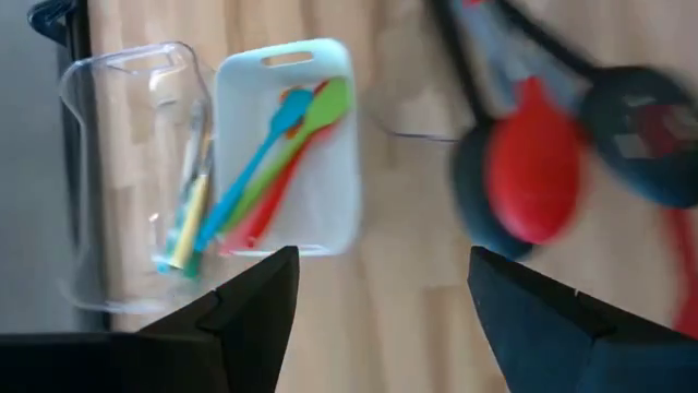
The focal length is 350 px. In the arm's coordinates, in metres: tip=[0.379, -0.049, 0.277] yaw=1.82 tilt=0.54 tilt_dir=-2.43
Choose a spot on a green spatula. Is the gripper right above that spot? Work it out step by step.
Green spatula: at (331, 105)
Where the gripper would land: (429, 249)
Offset right in the picture ≈ -0.094 m
Offset up in the picture ≈ 0.150 m
Picture right, in the arm's axes = (cos(yaw), sin(yaw)) = (cos(1.82), sin(1.82)) = (-0.247, 0.969)
Picture up, in the arm's axes = (-sin(yaw), cos(yaw)) = (-0.969, -0.247)
Move = offset right * picture right + offset up * picture up = -0.094 * (-0.247, 0.969) + 0.150 * (-0.969, -0.247) = (-0.122, -0.128) m
Target = tip + move = (0.379, -0.049) + (-0.122, -0.128) = (0.257, -0.177) m
Distance to move = sqrt((-0.122)^2 + (-0.128)^2) = 0.177 m
Lined up (within 0.02 m)? 0.177 >= 0.02, so no
